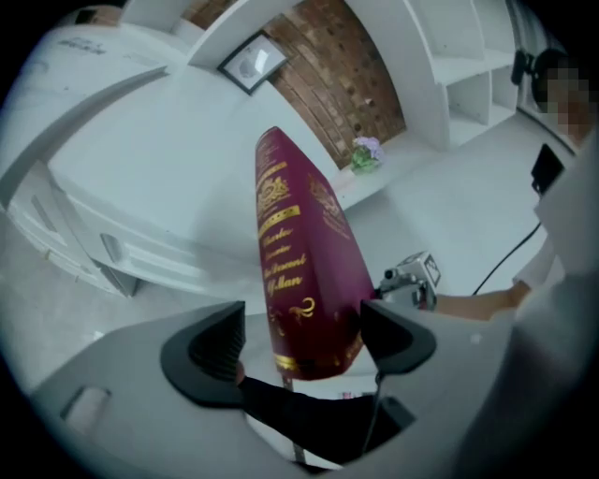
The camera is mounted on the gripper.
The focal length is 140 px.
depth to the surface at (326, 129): 58.3 cm
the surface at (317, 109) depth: 50.2 cm
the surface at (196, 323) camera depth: 4.3 cm
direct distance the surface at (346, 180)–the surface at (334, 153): 20.7 cm
